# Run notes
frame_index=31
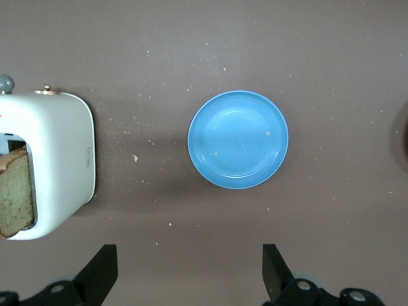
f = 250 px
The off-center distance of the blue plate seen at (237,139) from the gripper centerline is 2.9 inches right.
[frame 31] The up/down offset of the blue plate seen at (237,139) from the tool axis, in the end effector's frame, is 2.6 inches up.
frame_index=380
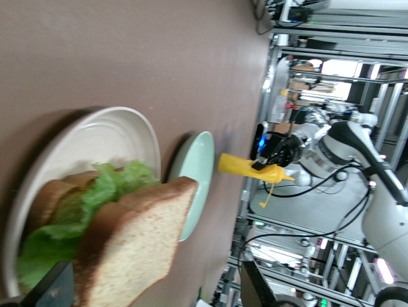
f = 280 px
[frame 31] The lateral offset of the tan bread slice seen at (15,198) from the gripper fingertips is 9.8 inches left.
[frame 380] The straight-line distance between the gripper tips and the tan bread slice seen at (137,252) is 2.4 inches.
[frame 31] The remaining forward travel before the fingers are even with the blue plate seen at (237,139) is 13.7 inches.
